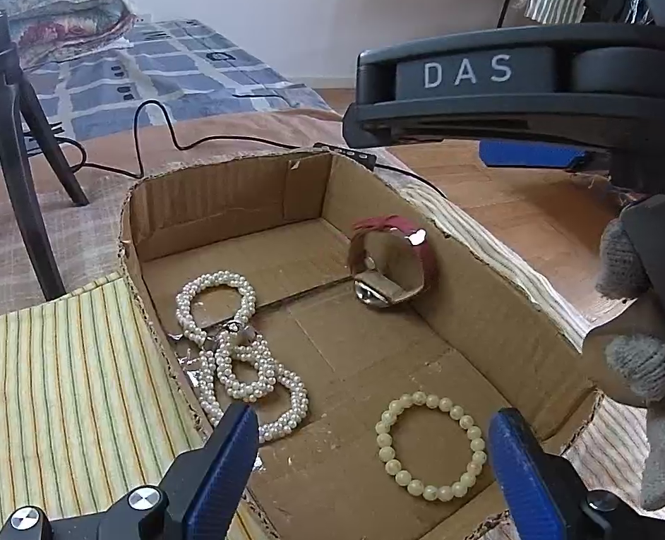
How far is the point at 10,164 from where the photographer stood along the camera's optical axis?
220mm

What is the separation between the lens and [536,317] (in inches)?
8.57

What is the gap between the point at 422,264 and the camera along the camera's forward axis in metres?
0.262

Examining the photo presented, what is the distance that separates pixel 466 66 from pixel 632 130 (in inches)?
1.40

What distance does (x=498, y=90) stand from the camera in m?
0.075

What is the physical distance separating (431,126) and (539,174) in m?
1.577

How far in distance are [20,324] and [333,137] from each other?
0.401 metres

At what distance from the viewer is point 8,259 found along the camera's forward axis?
0.910 ft

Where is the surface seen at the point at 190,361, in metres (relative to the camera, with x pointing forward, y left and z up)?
(0.226, 0.078, -0.049)

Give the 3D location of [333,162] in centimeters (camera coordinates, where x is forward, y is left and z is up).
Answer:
(32.9, 0.0, 8.3)

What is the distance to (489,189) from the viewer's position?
4.101 ft

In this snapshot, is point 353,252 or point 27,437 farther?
point 353,252

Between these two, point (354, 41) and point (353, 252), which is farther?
point (354, 41)

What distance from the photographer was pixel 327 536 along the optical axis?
6.50 inches

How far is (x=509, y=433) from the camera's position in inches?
3.76

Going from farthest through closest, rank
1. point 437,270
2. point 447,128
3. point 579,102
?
point 437,270 > point 447,128 > point 579,102

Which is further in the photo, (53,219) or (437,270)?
(53,219)

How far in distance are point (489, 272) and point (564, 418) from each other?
0.094 meters

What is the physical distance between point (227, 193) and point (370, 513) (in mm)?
226

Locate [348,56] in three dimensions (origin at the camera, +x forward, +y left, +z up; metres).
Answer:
(1.715, -0.053, 0.922)

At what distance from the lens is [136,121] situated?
510 millimetres

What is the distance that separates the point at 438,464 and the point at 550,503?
0.462 ft

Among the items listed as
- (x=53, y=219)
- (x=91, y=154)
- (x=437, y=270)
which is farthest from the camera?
(x=91, y=154)
